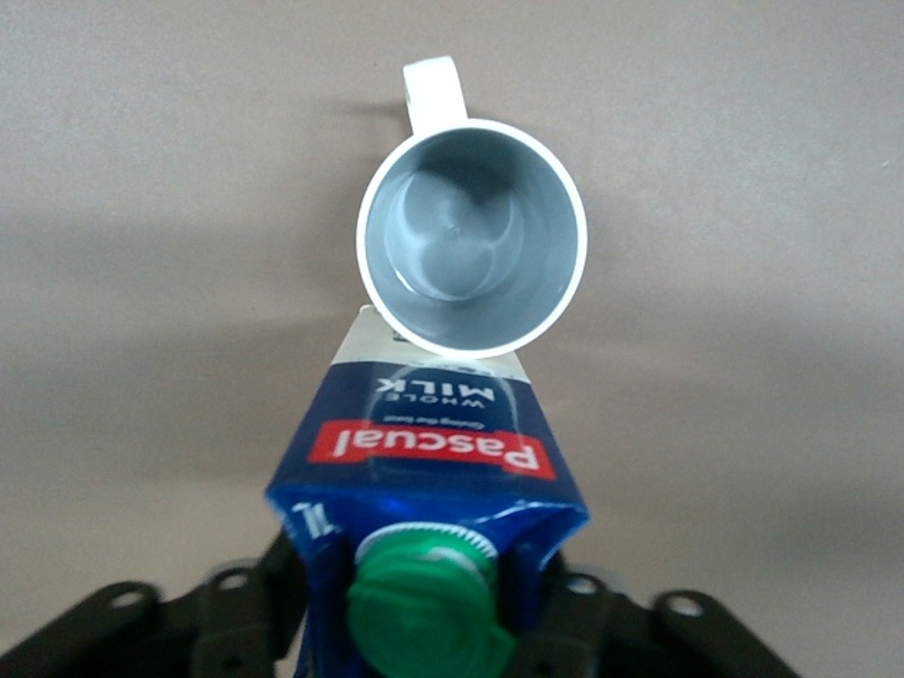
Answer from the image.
Question: In the wrist camera, up or down from the end effector centerline, how far is the milk seen at (424, 468), in centimeters? Tell me briefly.
Answer: 3.9 centimetres up.

Question: How far should the hand move laterally to line up with the milk seen at (424, 468), in centimeters? Tell me briefly.
Answer: 0.3 centimetres to the right, roughly.

